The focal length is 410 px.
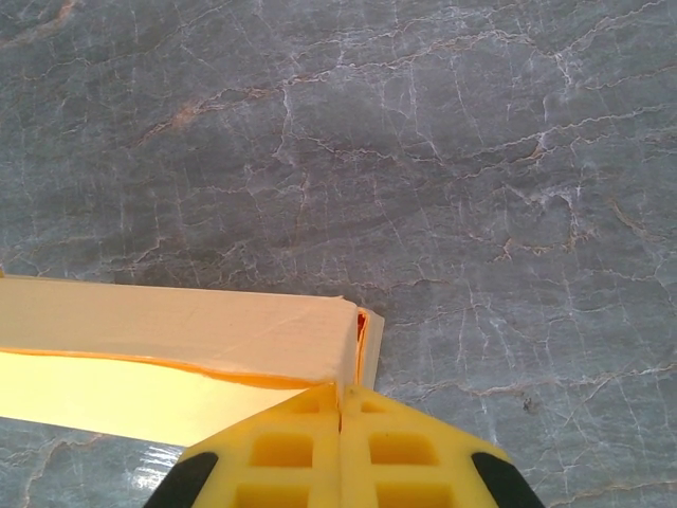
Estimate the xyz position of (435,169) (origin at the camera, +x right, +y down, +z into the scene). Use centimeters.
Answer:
(4.8, -4.2, 21.5)

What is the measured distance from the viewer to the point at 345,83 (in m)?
0.23

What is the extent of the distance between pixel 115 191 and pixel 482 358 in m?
0.22

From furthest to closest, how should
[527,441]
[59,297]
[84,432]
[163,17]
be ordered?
[163,17]
[84,432]
[527,441]
[59,297]

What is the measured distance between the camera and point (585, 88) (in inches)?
8.24

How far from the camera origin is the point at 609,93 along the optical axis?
207 mm

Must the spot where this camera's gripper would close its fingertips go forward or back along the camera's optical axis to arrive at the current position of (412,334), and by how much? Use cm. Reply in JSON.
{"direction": "forward", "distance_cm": 11.3}

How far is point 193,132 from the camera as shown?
237mm

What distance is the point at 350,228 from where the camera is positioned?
0.22 metres

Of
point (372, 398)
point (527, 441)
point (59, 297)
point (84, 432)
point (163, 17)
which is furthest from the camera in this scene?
point (163, 17)

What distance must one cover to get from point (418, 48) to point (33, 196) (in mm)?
242

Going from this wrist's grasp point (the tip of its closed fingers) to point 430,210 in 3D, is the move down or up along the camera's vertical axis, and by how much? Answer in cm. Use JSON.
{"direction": "up", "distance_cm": 5.6}

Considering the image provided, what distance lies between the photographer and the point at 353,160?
0.22 meters

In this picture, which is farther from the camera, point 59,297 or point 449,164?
point 449,164

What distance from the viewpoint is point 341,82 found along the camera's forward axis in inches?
8.98

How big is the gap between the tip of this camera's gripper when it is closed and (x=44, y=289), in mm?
99

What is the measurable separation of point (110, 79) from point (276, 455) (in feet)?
0.85

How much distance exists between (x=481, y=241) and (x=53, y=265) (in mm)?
242

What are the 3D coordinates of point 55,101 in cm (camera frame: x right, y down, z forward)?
(-17.8, -9.2, 25.3)

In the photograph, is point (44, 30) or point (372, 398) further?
point (44, 30)

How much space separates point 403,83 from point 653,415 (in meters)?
0.20

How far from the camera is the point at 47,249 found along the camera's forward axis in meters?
0.24

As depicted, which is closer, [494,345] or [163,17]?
[494,345]

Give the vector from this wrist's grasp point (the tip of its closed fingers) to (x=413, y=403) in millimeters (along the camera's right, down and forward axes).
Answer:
(34, 40, 109)

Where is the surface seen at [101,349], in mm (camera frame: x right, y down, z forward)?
(-62, 25, 105)

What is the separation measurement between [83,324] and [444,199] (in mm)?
166

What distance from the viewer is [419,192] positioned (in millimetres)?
215
